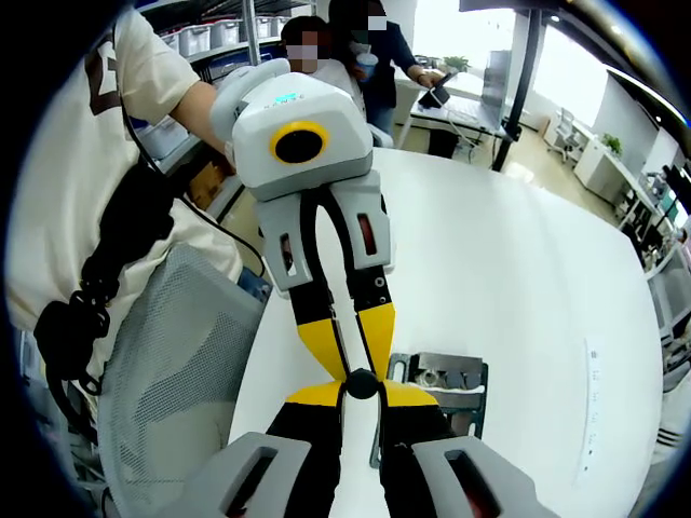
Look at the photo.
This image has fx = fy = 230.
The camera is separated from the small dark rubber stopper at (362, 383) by 117 millimeters.
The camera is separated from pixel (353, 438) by 223 millimeters.
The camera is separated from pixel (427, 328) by 294 millimeters.
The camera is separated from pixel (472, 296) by 317 millimeters.
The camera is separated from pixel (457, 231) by 385 millimeters.
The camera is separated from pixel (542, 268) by 341 millimeters.
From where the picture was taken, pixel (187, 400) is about 216 millimeters away.
